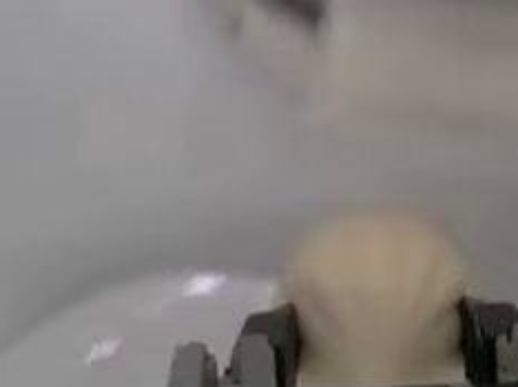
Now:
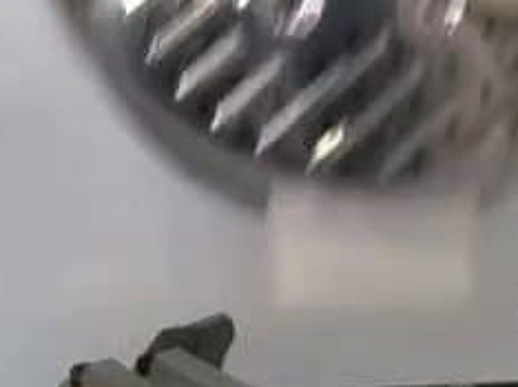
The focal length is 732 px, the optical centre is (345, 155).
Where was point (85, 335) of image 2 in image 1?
[98, 194]
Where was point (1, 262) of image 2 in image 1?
[14, 106]
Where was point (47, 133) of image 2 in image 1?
out of view
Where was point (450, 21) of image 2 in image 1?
out of view
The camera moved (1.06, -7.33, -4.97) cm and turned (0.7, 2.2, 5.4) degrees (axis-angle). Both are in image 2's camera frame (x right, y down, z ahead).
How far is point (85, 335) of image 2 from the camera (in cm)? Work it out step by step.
Same point in image 1: (98, 194)
Lens distortion: small
Corrected for the turn = (98, 194) rotated by (-0.7, -2.2, -5.4) degrees = (71, 228)
Shift in y = 228 − 335 = -107 px
Pixels from centre = 228 − 155 = 73 px
Depth = (focal length × move down − pixels from centre × move ahead) / shift = (732 × (-7.33) − 73 × (-4.97)) / (-107) = (-5365.56 − (-362.81)) / (-107) = -5002.75 / (-107) = 46.8 cm
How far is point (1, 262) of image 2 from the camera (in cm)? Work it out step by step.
Same point in image 1: (14, 106)
Lens distortion: small
Corrected for the turn = (14, 106) rotated by (-0.7, -2.2, -5.4) degrees = (-23, 147)
Shift in y = 147 − 262 = -115 px
Pixels from centre = 147 − 155 = -8 px
Depth = (focal length × move down − pixels from centre × move ahead) / shift = (732 × (-7.33) − (-8) × (-4.97)) / (-115) = (-5365.56 − 39.76) / (-115) = -5405.32 / (-115) = 47.0 cm
